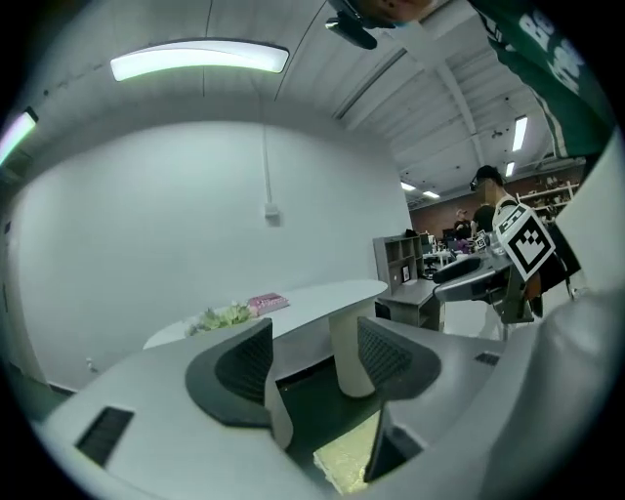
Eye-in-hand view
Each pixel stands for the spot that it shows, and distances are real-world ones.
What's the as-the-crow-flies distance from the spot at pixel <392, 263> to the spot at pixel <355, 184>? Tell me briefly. About 0.87 m apart.
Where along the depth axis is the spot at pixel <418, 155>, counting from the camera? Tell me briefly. I'd estimate 2.06 m.
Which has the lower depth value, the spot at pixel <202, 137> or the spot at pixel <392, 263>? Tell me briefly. It looks like the spot at pixel <202, 137> is nearer.
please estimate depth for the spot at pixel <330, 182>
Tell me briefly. It's roughly 1.17 m from the lens.
